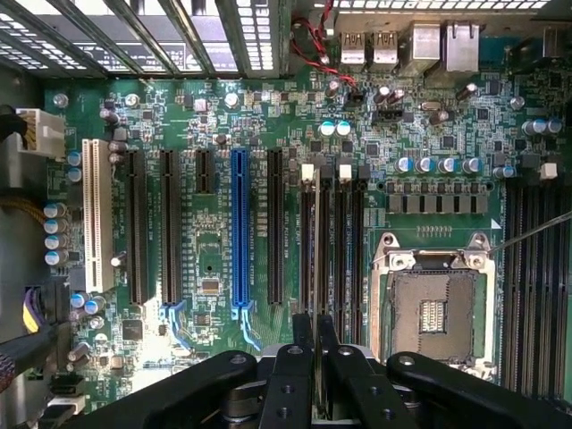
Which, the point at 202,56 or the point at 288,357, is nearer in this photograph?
the point at 288,357

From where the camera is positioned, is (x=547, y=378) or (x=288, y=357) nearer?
(x=288, y=357)

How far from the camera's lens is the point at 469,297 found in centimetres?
21.2

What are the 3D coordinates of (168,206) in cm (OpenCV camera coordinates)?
(-6.6, -0.7, 20.0)

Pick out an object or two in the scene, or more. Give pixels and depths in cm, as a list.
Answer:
- motherboard [214, 115]: 20.7 cm

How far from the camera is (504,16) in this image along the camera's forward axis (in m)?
0.173

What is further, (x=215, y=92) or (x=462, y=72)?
(x=215, y=92)

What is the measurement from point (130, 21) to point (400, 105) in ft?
0.484

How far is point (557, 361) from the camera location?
0.214 metres

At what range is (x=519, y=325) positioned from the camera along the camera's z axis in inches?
8.46

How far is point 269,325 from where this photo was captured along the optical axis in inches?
8.38

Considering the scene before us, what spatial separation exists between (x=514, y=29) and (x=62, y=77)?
25.2cm

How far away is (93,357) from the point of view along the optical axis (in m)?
0.212

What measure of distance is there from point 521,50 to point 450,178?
0.081 metres

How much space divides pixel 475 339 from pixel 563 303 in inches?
2.29

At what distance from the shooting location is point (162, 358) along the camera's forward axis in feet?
0.700

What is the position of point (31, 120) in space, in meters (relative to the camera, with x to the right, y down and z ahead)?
(-0.131, -0.051, 0.180)

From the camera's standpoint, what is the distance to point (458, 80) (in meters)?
0.193
